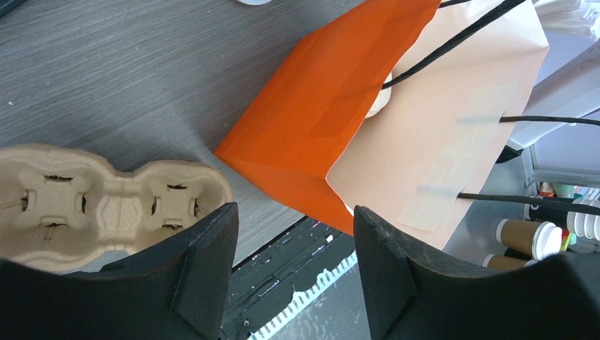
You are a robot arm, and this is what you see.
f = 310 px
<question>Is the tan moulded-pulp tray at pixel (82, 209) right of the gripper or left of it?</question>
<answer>left</answer>
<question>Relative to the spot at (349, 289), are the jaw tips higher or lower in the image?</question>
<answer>higher</answer>
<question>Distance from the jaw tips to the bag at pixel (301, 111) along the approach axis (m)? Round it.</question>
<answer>approximately 0.12 m</answer>
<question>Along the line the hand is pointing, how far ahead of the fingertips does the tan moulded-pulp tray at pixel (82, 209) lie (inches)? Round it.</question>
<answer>approximately 3 in</answer>
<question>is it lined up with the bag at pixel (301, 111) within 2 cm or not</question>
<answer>no</answer>
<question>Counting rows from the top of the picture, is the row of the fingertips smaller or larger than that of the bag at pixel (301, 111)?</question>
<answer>larger</answer>
